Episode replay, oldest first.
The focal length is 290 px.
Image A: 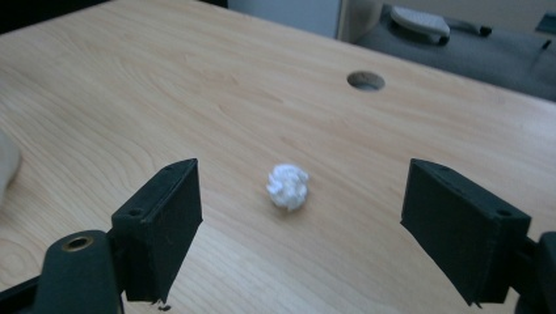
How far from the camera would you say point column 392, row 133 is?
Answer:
roughly 0.306 meters
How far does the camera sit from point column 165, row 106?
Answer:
roughly 0.339 meters
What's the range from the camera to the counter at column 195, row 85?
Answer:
roughly 0.369 meters
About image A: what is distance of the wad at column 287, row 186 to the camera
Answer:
roughly 0.225 meters
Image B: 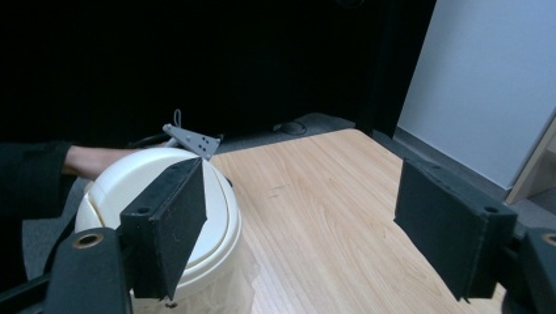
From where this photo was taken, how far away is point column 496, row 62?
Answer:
roughly 1.251 meters
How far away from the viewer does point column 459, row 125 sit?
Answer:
roughly 1.466 meters
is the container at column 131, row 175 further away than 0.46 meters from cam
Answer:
no
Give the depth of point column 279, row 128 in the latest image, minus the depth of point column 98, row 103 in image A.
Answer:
1.583 meters
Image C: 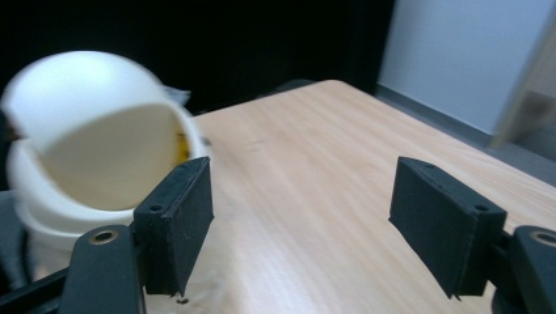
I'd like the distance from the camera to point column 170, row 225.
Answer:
roughly 0.066 meters
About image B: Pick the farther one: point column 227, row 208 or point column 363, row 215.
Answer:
point column 363, row 215
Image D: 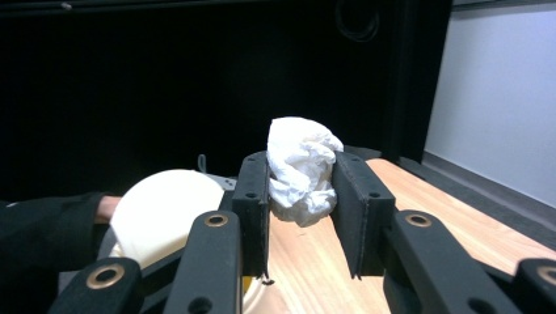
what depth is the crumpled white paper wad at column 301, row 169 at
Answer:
roughly 0.095 meters
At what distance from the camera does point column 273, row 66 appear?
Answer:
roughly 1.312 meters
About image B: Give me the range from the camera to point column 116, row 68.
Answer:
roughly 1.140 meters
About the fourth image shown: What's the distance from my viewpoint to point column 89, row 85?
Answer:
roughly 1.001 meters
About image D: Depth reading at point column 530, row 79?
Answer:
roughly 1.186 meters
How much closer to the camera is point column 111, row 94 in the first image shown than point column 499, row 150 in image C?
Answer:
1.023 meters
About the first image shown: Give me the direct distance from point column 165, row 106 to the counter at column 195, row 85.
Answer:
roughly 0.052 meters
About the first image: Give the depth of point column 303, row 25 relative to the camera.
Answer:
roughly 1.576 meters
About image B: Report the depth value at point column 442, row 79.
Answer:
roughly 1.481 meters
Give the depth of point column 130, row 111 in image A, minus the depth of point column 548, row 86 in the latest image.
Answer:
-0.809 meters
